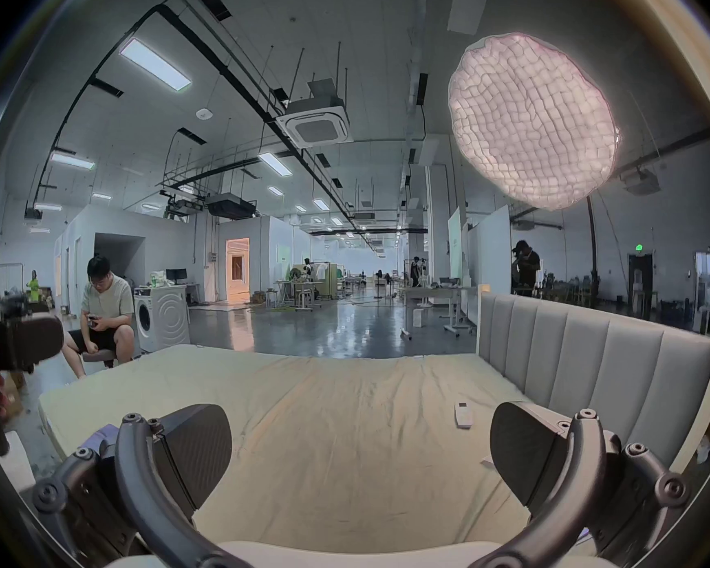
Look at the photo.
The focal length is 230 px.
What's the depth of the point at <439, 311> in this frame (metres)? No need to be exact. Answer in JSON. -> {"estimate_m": 5.40}
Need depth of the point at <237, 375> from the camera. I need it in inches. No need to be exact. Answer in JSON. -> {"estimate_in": 37}
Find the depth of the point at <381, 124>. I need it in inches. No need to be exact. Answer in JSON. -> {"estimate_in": 213}
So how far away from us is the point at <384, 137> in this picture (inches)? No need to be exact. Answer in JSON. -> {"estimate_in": 237}
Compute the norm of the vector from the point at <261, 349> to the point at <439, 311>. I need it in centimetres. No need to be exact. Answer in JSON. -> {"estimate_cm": 420}
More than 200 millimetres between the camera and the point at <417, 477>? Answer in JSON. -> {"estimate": true}
